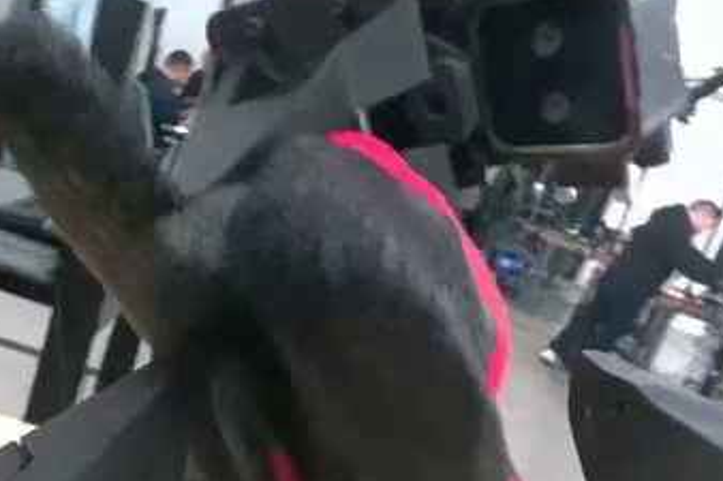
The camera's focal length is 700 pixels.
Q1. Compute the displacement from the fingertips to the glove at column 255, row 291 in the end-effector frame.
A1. Left: 0.02 m; up: 0.02 m; back: 0.00 m.

